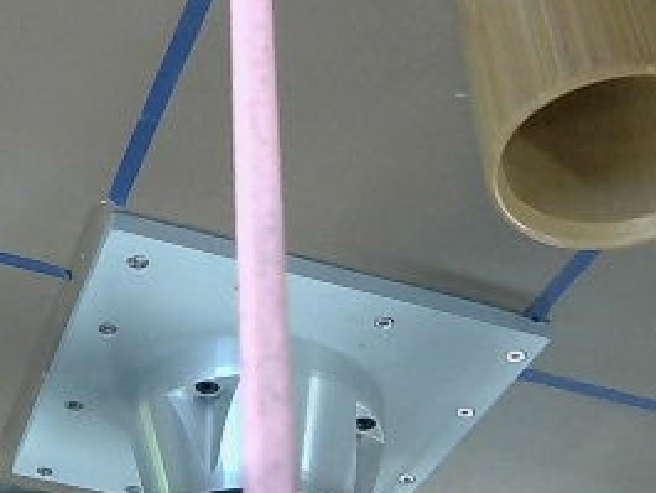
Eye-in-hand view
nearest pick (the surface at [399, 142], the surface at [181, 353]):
the surface at [399, 142]
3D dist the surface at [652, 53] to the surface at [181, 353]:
36 cm
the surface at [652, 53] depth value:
36 cm
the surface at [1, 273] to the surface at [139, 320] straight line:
8 cm
